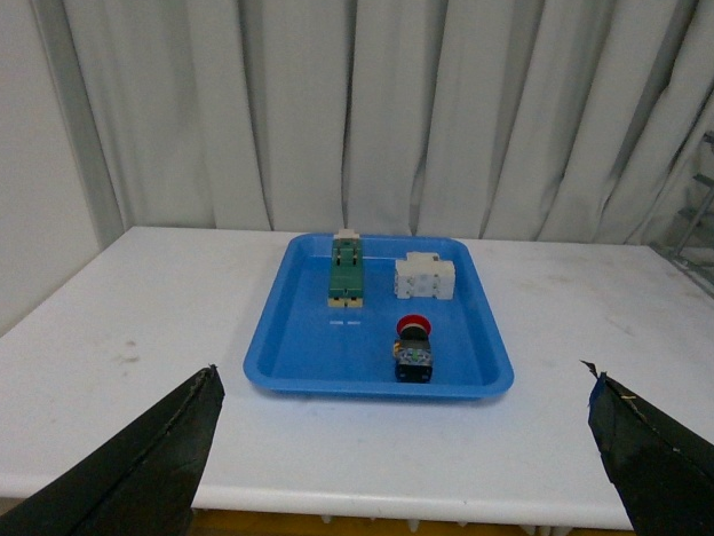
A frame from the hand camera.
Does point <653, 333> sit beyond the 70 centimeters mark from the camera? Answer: Nope.
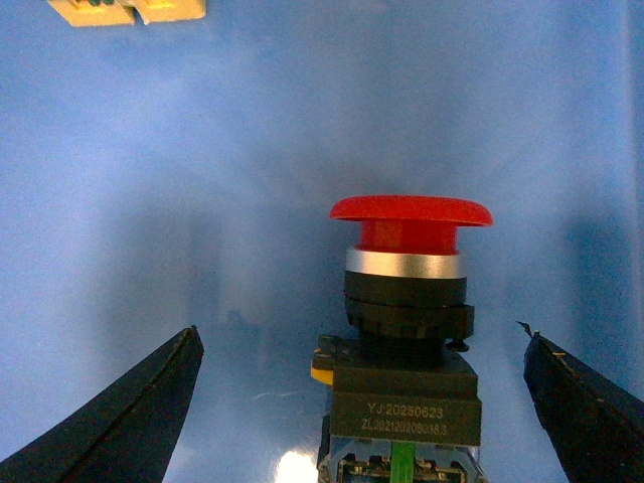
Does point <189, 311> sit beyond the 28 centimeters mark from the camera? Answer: Nope.
